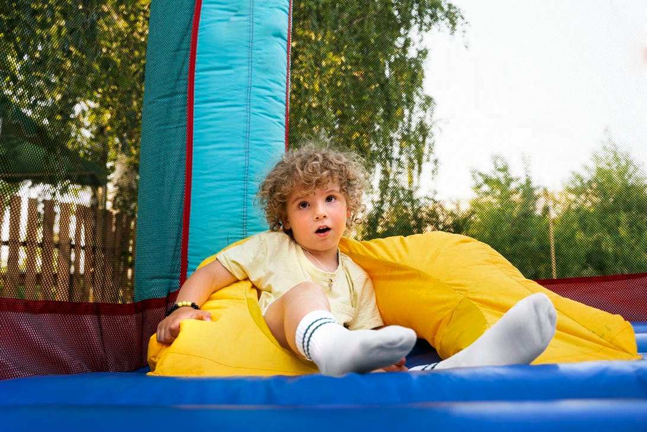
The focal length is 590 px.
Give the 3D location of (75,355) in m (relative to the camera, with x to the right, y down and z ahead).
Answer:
(-0.54, 0.30, 1.28)

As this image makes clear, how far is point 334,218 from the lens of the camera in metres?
1.42

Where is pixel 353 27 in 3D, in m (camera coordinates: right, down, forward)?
(0.11, -0.69, 2.18)

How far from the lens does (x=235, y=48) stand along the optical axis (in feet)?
5.98

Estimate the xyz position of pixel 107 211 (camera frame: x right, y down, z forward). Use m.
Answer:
(-0.55, -0.01, 1.51)

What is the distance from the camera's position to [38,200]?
4.19ft

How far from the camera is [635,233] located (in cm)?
188

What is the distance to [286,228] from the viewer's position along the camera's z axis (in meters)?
1.53

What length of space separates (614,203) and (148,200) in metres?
1.45

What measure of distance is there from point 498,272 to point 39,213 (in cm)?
103

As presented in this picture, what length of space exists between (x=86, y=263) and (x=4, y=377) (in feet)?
1.12

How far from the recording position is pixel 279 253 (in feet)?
4.68

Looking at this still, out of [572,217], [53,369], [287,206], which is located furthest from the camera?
[572,217]

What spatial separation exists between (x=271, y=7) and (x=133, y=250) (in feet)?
2.88

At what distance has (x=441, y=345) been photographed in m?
1.27

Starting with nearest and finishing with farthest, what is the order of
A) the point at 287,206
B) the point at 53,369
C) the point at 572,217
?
the point at 53,369 → the point at 287,206 → the point at 572,217

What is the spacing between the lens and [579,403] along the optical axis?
0.65m

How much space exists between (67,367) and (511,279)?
0.98 m

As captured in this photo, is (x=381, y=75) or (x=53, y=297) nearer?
(x=53, y=297)

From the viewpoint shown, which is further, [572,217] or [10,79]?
[572,217]

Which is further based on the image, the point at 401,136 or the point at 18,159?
the point at 401,136

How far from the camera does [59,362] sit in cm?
123

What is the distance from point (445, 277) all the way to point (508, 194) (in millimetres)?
752
